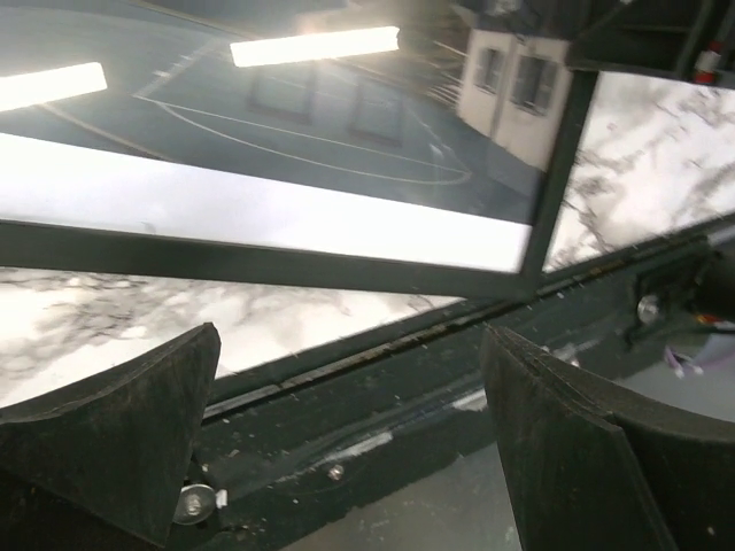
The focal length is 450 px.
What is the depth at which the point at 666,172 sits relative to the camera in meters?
0.399

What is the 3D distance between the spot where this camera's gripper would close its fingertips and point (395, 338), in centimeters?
18.1

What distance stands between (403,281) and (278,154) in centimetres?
11.9

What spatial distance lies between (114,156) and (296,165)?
93mm

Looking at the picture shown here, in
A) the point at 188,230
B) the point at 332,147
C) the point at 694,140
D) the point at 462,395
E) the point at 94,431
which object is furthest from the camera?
the point at 694,140

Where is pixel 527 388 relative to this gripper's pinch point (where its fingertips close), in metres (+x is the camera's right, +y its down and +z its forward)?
(0.044, 0.007, -0.043)

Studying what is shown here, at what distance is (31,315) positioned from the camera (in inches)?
8.83

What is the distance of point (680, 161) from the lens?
0.403 m

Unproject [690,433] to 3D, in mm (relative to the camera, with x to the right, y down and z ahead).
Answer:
(43, 21, 60)

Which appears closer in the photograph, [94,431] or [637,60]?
[94,431]

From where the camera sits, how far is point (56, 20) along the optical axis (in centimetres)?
19.6

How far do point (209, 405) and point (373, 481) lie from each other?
0.149 meters

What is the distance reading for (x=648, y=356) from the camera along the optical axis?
0.467 meters

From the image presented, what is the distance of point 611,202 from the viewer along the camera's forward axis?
379mm

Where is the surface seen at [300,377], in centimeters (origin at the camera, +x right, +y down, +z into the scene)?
(-4.7, 6.5, 30.4)

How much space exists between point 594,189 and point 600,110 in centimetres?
6.1

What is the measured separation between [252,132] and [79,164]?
8.5 cm

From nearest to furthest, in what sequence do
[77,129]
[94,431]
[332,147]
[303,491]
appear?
[94,431] → [77,129] → [332,147] → [303,491]

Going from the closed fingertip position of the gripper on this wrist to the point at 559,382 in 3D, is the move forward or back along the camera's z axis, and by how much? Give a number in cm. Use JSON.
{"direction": "back", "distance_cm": 5.6}

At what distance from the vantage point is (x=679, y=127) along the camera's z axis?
1.275 ft

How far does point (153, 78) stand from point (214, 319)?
0.430 feet

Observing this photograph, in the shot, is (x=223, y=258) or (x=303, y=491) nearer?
(x=223, y=258)

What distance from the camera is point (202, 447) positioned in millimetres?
287

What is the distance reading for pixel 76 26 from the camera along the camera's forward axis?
7.83 inches

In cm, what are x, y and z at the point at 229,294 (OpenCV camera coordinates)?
(-8.3, 0.8, 26.4)

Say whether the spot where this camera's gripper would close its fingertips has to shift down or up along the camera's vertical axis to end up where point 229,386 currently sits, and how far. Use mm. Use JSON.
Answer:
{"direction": "down", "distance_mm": 48}

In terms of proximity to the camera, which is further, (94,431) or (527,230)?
(527,230)
